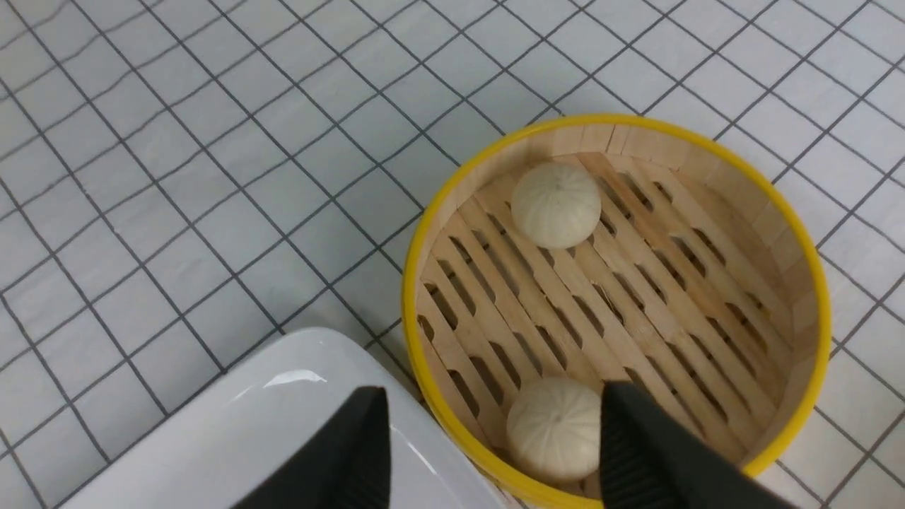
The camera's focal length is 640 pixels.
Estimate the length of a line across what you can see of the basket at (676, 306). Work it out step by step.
Real size ≈ 21.7 cm
Opposite edges: (408, 348), (819, 263)
Size in the image = √((819 - 408)² + (348 - 263)²) = 420 px
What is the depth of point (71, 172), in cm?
46.7
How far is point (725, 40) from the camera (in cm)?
47.3
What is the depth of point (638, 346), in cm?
36.2
